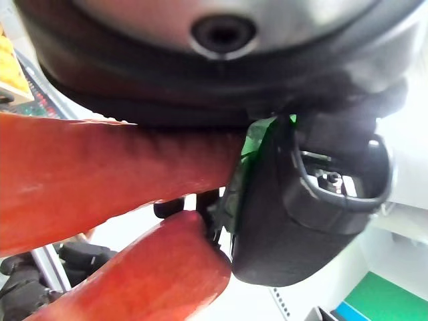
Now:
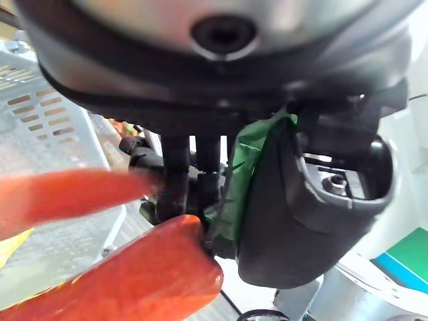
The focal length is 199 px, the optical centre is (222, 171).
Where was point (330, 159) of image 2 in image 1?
moved
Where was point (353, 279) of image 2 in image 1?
out of view
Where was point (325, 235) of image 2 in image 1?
on the gripper
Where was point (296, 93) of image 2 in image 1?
on the gripper
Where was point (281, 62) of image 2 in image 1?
on the gripper
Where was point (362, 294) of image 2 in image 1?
out of view
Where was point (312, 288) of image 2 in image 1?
out of view
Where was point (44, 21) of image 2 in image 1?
on the gripper
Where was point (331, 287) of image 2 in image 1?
out of view
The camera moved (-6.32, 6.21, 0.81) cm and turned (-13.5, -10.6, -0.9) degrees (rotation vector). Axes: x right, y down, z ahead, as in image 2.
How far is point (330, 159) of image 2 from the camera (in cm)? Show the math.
In image 1: it moved, so can't triangulate
Depth by eye ≈ 6.3 cm
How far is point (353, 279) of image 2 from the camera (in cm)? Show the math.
In image 1: out of view, so can't triangulate
Depth by eye ≈ 14.6 cm
